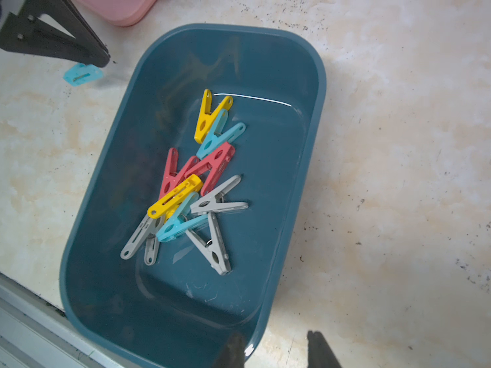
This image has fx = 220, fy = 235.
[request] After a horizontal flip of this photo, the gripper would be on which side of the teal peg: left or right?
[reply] Left.
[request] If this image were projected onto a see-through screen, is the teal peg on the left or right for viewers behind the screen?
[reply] Right.
